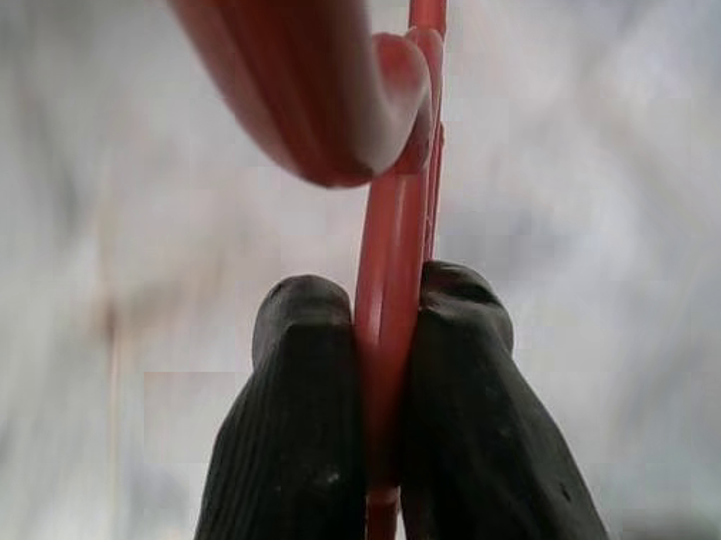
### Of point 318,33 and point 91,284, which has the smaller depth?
It's point 318,33.

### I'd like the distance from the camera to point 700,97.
About 78.6 centimeters.

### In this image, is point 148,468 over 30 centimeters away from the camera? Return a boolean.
True

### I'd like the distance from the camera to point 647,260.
Estimated at 75.1 centimeters.

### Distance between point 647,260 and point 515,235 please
17.2 centimeters or so.

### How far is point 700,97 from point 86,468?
I'd say 94.2 centimeters.

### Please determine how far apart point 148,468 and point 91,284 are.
That's roughly 25.8 centimeters.

